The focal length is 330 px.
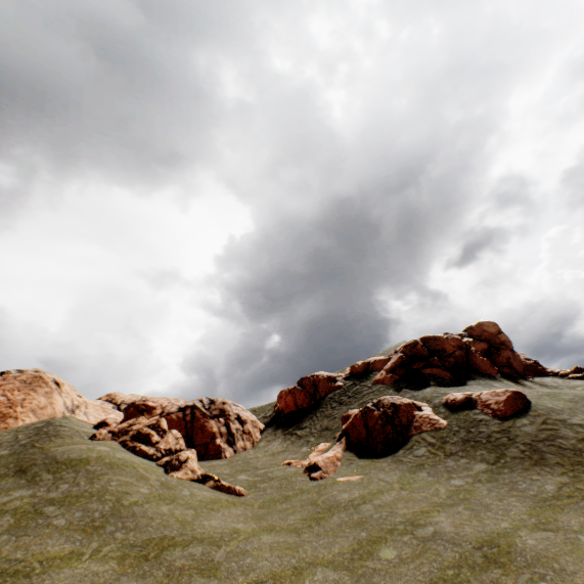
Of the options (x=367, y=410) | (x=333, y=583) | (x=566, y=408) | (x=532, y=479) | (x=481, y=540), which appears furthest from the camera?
(x=367, y=410)

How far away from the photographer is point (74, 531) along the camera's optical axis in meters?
11.3

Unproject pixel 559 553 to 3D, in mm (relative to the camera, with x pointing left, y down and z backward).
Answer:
(-7736, 7615, -8778)

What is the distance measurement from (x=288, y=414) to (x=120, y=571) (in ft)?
85.7

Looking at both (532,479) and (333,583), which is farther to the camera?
(532,479)

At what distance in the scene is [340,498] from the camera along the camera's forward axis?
15.3 m

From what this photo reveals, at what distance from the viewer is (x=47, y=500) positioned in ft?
42.3

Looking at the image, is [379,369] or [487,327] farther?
[487,327]

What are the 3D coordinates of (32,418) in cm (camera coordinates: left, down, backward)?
(2019, 1014, -2589)

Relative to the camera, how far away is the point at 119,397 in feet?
193

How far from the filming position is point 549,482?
43.4ft

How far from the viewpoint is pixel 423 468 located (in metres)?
17.0

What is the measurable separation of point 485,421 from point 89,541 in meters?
20.3

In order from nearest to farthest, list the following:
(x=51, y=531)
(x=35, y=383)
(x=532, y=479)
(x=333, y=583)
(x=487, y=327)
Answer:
(x=333, y=583), (x=51, y=531), (x=532, y=479), (x=35, y=383), (x=487, y=327)

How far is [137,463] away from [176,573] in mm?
8744

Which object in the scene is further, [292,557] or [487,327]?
[487,327]

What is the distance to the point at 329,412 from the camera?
30244 millimetres

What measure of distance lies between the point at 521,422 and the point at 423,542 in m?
11.2

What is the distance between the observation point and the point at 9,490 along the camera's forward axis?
44.5 ft

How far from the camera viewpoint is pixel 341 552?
10.7 metres

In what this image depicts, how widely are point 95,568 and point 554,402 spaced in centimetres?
2428

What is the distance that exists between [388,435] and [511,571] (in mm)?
12778

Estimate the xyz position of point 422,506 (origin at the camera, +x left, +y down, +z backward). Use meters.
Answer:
(-5.57, 9.20, -13.21)
